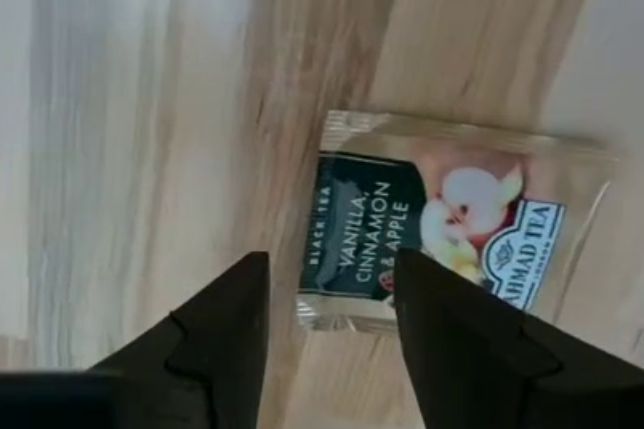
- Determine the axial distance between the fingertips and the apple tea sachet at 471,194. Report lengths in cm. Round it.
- 3 centimetres
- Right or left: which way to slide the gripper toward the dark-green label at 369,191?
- right
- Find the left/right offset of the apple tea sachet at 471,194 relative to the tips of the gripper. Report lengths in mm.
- 38 millimetres right
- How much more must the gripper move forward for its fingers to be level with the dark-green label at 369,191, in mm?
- 32 millimetres
